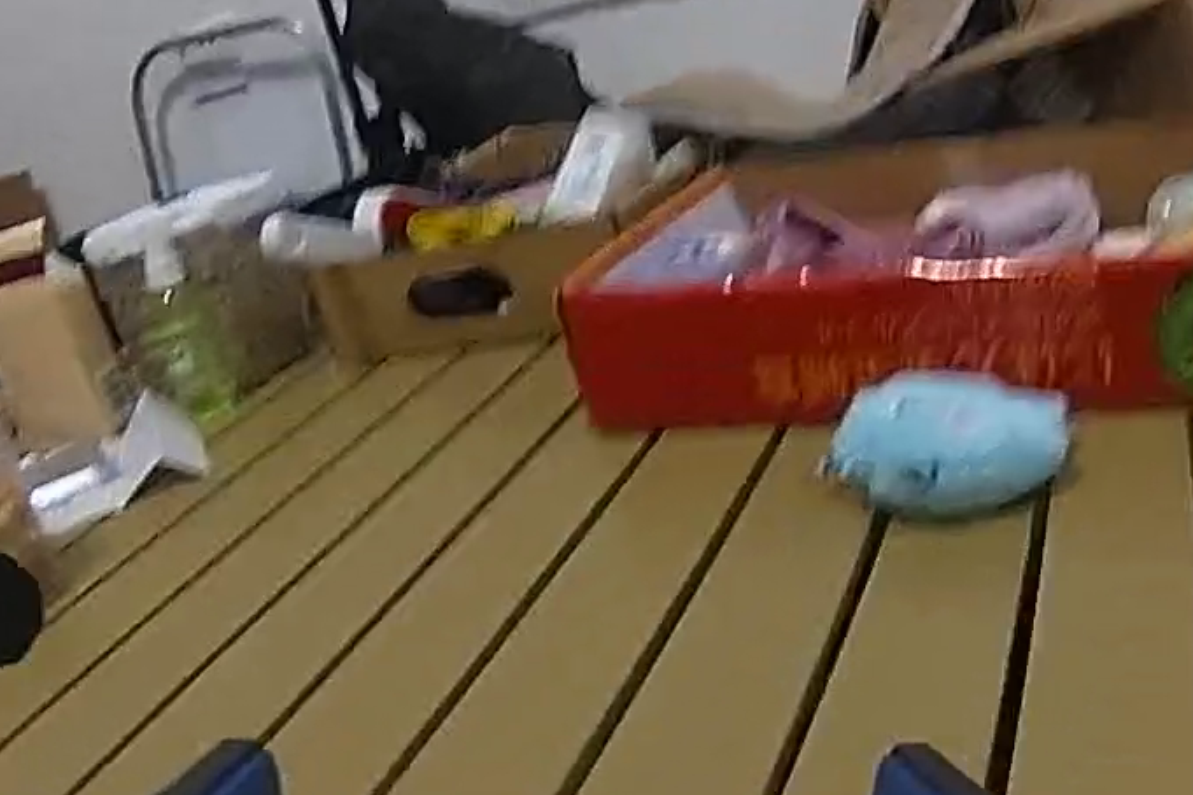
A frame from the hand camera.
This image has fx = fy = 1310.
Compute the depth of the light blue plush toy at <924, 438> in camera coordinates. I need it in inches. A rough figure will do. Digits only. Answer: 18
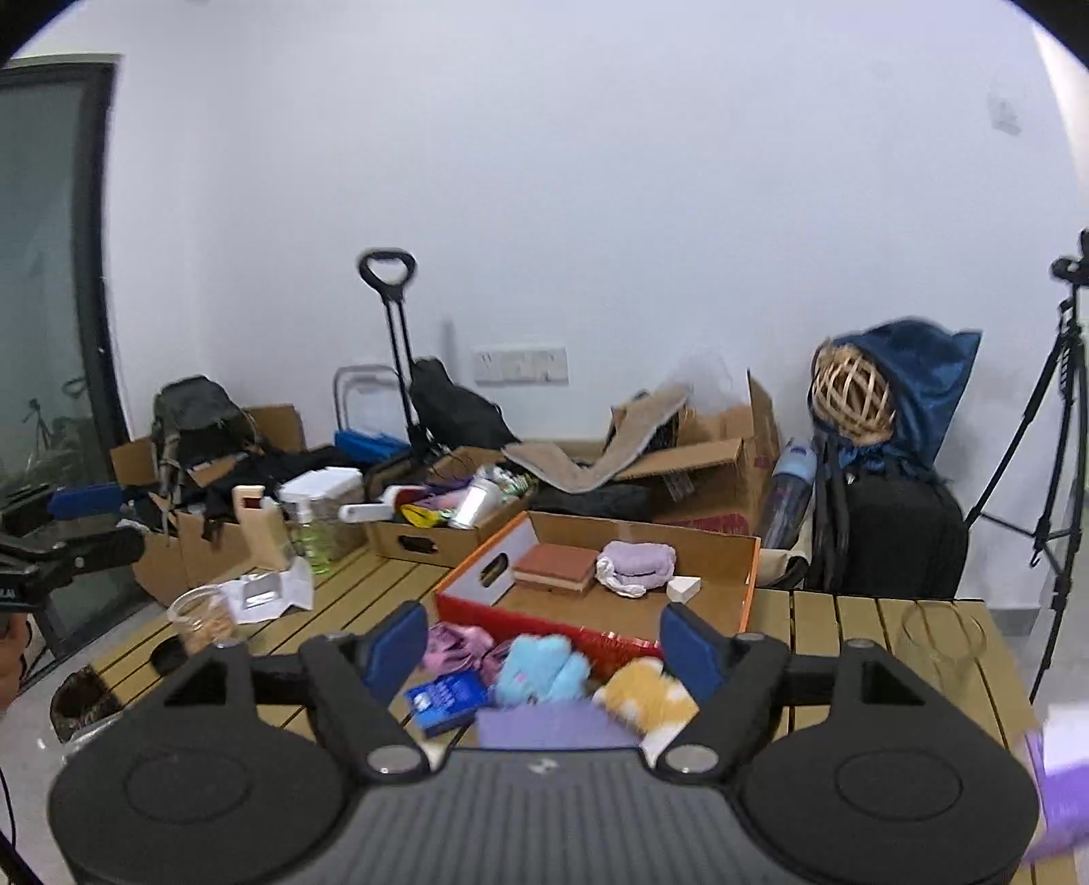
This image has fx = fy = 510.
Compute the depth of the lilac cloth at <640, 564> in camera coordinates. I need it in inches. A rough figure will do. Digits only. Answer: 24
